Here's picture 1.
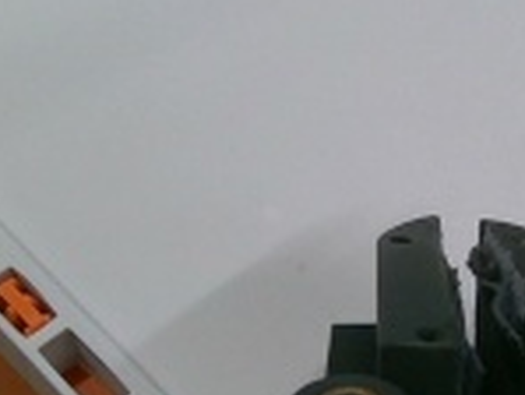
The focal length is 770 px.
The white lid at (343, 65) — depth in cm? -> 13.7
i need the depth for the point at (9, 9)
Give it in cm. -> 13.7
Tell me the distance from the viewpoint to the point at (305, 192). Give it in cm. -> 12.1
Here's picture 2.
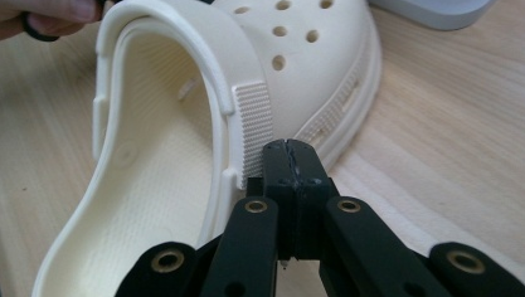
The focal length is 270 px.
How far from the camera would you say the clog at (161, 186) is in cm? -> 18.4
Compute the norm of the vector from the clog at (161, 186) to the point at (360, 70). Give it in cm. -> 14.5
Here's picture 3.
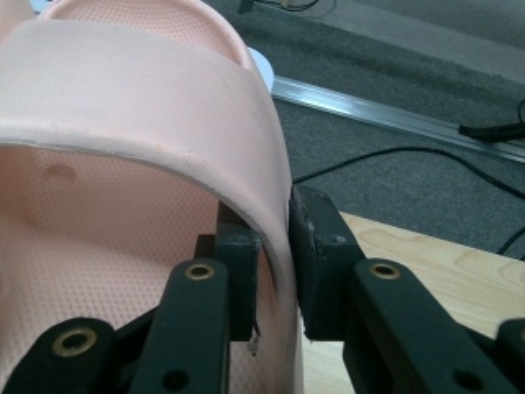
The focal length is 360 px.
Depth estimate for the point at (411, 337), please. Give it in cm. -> 5.4
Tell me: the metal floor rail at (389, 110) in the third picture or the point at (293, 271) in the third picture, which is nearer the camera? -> point at (293, 271) in the third picture
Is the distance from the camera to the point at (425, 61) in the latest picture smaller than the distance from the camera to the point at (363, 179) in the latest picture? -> No.
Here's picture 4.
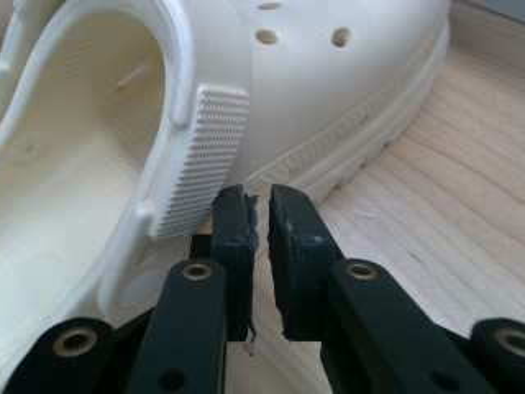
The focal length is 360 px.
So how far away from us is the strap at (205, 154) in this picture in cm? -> 7.8
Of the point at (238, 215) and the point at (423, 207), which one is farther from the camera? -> point at (423, 207)
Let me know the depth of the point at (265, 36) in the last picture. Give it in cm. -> 9.8
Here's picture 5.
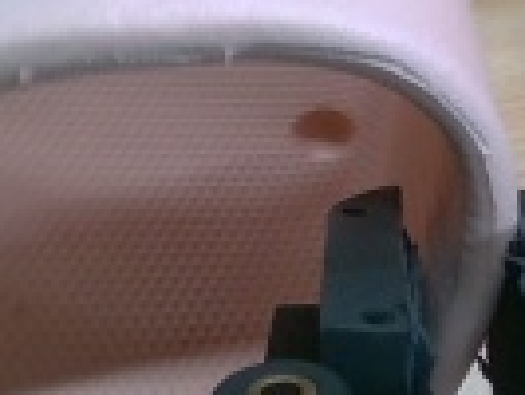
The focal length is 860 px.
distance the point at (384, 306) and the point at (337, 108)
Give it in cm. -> 8.5
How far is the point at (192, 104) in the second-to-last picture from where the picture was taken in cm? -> 7.0
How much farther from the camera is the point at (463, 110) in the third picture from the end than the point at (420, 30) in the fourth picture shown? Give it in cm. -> 115.0
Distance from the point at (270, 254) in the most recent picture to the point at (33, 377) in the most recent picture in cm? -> 4.2
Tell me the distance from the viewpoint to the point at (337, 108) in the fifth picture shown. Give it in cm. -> 16.1
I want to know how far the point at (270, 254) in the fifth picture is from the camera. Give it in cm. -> 14.5
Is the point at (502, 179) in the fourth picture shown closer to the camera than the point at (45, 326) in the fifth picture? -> No.
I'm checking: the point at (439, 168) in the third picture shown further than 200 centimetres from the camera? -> No.
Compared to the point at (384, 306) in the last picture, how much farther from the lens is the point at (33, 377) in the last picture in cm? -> 4.8
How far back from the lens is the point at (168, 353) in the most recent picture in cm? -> 13.5
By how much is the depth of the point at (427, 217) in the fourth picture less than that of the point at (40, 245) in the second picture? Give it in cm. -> 4.5
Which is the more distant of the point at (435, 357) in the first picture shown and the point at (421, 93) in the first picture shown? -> point at (421, 93) in the first picture shown
